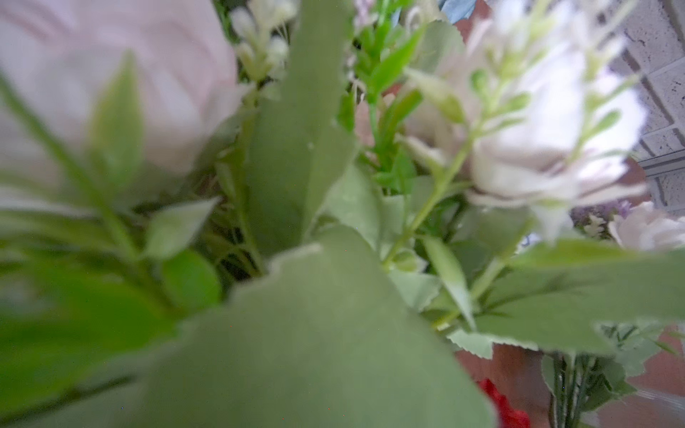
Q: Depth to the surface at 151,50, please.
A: 4.5 centimeters
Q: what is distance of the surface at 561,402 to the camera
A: 19.0 centimeters
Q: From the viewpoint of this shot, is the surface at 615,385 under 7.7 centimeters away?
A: No
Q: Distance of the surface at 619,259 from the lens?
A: 5.5 centimeters
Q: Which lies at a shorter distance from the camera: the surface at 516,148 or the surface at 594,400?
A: The surface at 516,148
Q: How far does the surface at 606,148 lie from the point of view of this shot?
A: 5.0 centimeters
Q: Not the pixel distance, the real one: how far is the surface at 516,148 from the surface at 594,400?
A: 25.9 centimeters
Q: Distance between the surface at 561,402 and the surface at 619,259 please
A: 21.6 centimeters
